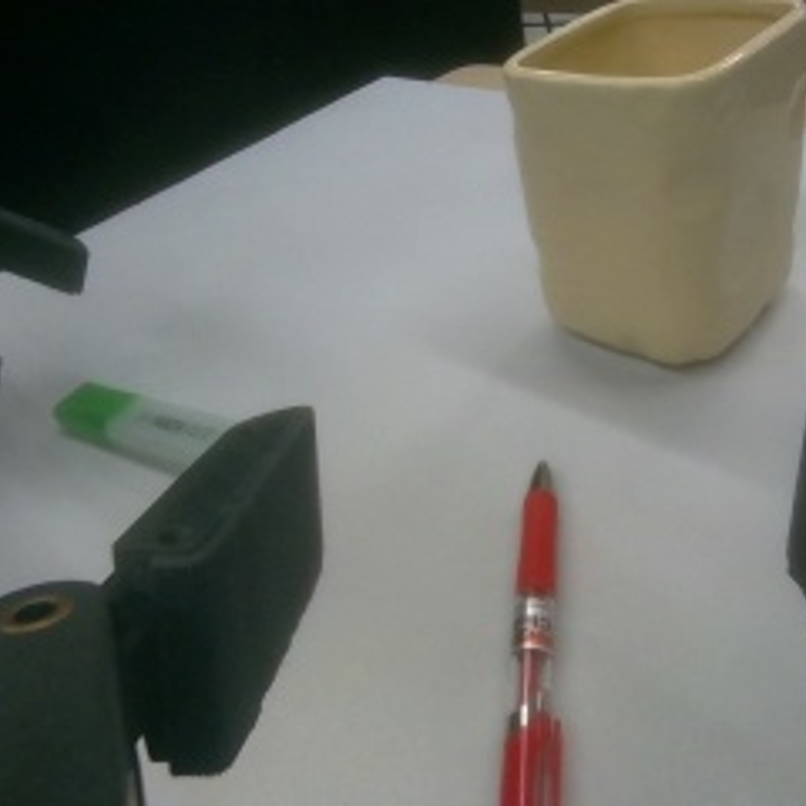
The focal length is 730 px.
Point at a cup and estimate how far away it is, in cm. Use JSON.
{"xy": [659, 179], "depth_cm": 22.9}
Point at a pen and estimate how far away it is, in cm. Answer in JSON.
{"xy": [535, 656], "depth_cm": 19.6}
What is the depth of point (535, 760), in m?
0.17
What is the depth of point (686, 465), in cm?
24.9
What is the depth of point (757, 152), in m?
0.24
